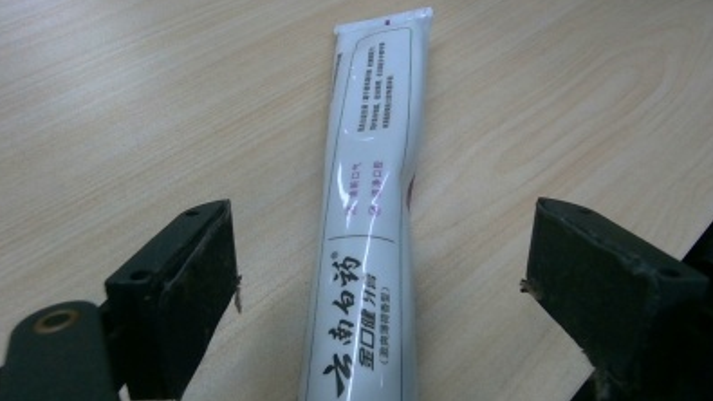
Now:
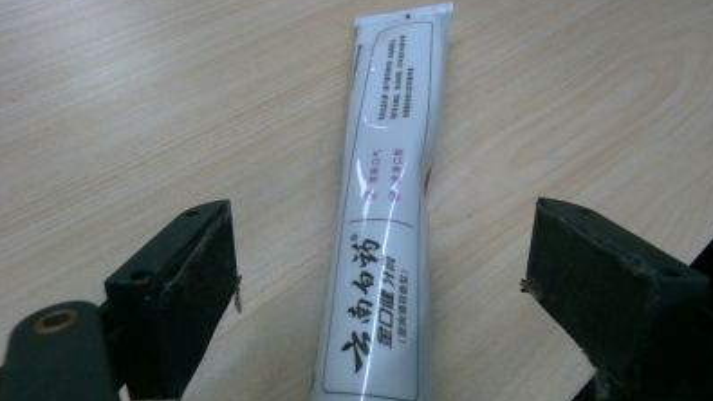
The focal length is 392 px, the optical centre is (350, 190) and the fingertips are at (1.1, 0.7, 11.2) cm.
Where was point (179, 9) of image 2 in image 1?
[159, 23]
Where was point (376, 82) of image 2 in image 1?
[355, 92]
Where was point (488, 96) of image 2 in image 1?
[471, 101]
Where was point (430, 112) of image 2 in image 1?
[410, 122]
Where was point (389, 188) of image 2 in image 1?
[369, 203]
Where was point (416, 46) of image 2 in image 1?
[395, 53]
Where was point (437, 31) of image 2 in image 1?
[417, 37]
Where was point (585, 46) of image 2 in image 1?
[567, 45]
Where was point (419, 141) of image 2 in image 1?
[399, 152]
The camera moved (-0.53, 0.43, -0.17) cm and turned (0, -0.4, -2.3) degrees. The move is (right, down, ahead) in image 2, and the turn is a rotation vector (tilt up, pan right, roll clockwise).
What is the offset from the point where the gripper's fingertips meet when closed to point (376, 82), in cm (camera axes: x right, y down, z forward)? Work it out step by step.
In image 1: (355, 92)
Lens distortion: small
With the camera's turn undone = (355, 92) rotated by (0, 0.4, 2.3) degrees = (362, 92)
Disparity in x = 362 - 376 = -14 px
Pixels from centre = 362 - 350 = 12 px
Depth = (focal length × move right - pixels from centre × move ahead) / disparity = (392 × (-0.53) - 12 × (-0.17)) / (-14) = (-207.76 - (-2.04)) / (-14) = -205.72 / (-14) = 14.7 cm
Right of the camera = (x - centre x) × depth / focal length = (376 - 350) × 14.7 / 392 = 1.0 cm
Down from the camera = (y - centre y) × depth / focal length = (82 - 190) × 14.7 / 392 = -4.0 cm
From the fingertips = (right, down, depth) - fingertips = (1.0, -4.0, 14.7) - (1.1, 0.7, 11.2) = (-0.1, -4.7, 3.5) cm
Is that point where the fingertips would close? no
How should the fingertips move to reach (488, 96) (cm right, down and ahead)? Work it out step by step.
In image 1: (471, 101)
Lens distortion: small
With the camera's turn undone = (471, 101) rotated by (0, 0.4, 2.3) degrees = (477, 106)
Disparity in x = 477 - 488 = -11 px
Pixels from centre = 477 - 350 = 127 px
Depth = (focal length × move right - pixels from centre × move ahead) / disparity = (392 × (-0.53) - 127 × (-0.17)) / (-11) = (-207.76 - (-21.59)) / (-11) = -186.17 / (-11) = 16.9 cm
Right of the camera = (x - centre x) × depth / focal length = (488 - 350) × 16.9 / 392 = 5.9 cm
Down from the camera = (y - centre y) × depth / focal length = (96 - 190) × 16.9 / 392 = -4.1 cm
From the fingertips = (right, down, depth) - fingertips = (5.9, -4.1, 16.9) - (1.1, 0.7, 11.2) = (4.8, -4.8, 5.7) cm
Is that point where the fingertips would close? no
